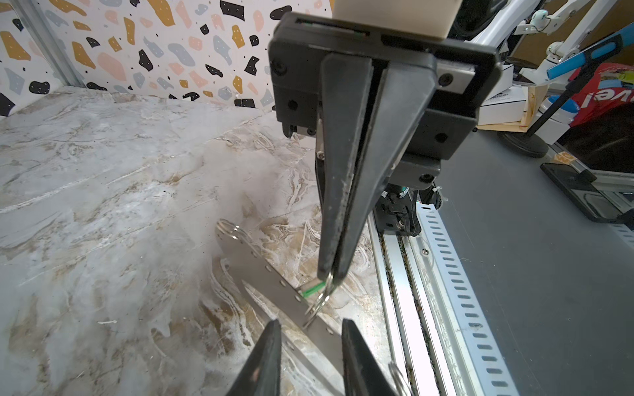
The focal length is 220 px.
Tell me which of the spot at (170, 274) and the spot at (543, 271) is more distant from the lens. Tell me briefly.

The spot at (543, 271), it's more distant.

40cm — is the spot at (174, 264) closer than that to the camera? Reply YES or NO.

YES

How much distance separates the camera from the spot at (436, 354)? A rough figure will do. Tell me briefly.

Looks like 25cm.

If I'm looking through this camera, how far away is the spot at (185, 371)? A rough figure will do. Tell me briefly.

22cm or so.

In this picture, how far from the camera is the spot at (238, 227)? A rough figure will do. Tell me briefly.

The camera is 32cm from the spot at (238, 227).

